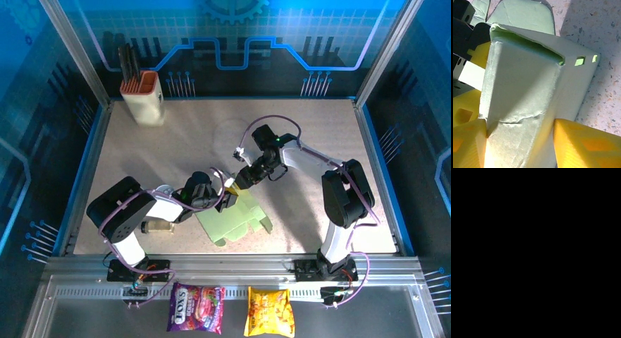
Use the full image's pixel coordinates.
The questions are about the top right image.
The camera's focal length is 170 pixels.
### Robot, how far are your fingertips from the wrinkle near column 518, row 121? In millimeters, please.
11

